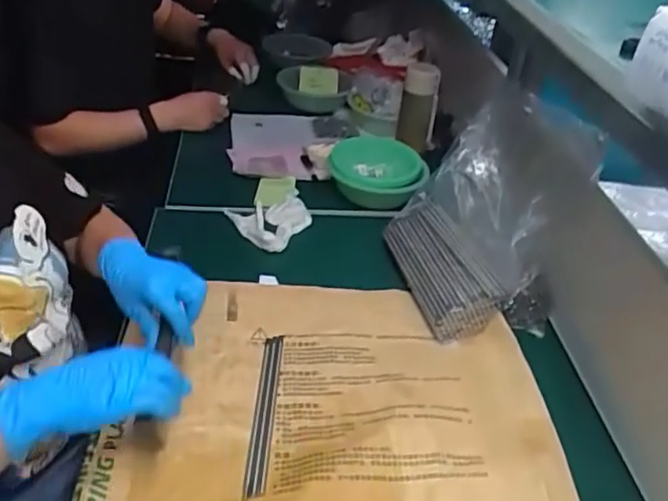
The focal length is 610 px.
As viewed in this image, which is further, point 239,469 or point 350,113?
point 350,113

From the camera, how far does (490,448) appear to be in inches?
27.53

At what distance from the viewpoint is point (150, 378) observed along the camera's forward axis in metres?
0.599

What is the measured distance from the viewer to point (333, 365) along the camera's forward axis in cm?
79.8

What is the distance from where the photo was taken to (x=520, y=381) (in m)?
0.768

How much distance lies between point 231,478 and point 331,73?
1.097 m

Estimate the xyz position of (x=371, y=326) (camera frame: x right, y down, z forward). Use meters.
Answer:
(0.054, 0.107, 0.858)

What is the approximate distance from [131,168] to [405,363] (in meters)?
0.761

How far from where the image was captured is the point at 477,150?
37.76 inches

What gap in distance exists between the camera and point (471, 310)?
32.49 inches

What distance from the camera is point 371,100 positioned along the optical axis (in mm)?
1368

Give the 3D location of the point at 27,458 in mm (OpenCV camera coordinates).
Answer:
(-374, 254, 760)

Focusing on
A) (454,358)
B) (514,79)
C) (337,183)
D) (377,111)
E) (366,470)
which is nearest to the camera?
(366,470)

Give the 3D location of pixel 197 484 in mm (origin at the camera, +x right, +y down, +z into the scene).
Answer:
(-143, 246, 644)

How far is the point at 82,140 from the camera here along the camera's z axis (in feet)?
4.063

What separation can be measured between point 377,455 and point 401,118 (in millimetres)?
757

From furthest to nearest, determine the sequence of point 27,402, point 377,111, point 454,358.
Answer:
1. point 377,111
2. point 454,358
3. point 27,402

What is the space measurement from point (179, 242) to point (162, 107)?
1.353ft

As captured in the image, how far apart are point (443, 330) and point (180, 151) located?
672 millimetres

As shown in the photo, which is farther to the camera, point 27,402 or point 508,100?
point 508,100

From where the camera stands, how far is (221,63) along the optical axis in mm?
1505

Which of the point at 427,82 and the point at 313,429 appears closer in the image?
the point at 313,429

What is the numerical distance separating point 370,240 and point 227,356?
0.342 m
